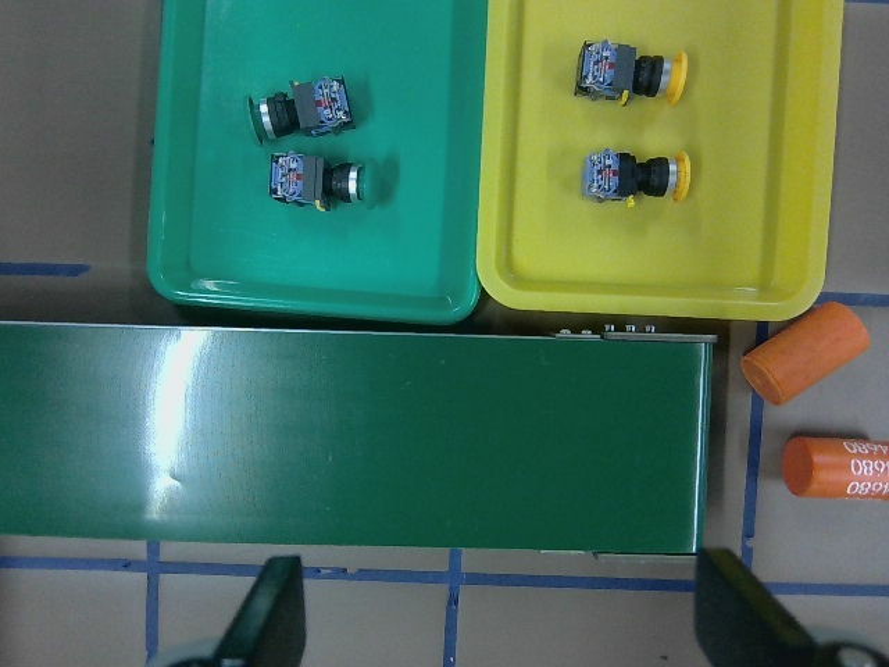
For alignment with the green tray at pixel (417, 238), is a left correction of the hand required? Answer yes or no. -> yes
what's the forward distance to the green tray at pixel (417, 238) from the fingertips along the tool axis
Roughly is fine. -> 363 mm
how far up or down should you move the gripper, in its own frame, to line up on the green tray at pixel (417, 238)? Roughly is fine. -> up by 101 mm
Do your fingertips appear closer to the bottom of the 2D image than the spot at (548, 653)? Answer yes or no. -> no
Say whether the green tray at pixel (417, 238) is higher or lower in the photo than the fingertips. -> higher
